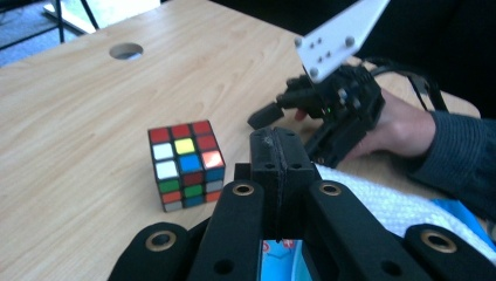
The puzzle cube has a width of 55 millimetres.
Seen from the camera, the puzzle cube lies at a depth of 211 millimetres.
